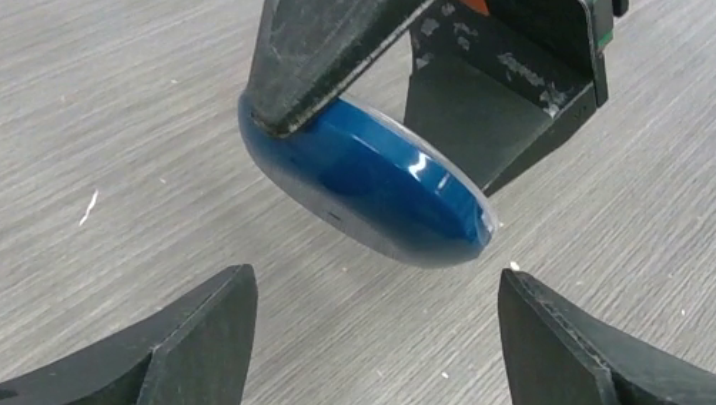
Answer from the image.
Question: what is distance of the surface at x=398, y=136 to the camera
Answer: 5.1 in

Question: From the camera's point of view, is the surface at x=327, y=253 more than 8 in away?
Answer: yes

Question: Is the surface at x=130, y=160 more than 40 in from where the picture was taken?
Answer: no

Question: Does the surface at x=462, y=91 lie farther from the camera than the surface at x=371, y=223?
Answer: yes

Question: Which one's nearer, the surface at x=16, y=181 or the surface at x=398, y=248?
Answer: the surface at x=398, y=248

